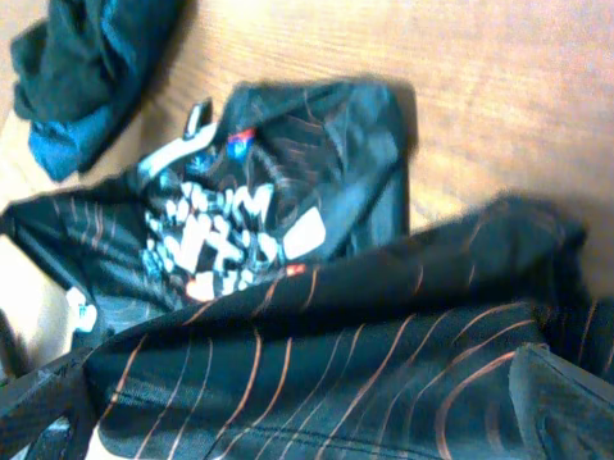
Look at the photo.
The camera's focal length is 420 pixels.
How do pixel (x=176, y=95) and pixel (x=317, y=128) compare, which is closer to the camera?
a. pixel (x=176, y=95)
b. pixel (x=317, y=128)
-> b
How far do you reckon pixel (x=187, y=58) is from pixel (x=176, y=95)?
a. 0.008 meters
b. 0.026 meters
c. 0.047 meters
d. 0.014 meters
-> c
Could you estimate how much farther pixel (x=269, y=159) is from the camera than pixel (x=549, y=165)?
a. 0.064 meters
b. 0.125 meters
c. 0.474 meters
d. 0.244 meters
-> b
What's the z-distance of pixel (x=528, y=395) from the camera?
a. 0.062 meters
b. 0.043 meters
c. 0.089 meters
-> c
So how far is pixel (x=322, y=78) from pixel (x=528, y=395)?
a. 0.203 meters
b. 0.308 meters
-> b
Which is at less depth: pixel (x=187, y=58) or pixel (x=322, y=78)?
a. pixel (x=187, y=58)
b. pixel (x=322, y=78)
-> b
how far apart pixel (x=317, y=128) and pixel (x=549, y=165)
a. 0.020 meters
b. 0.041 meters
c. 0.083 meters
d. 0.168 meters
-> d
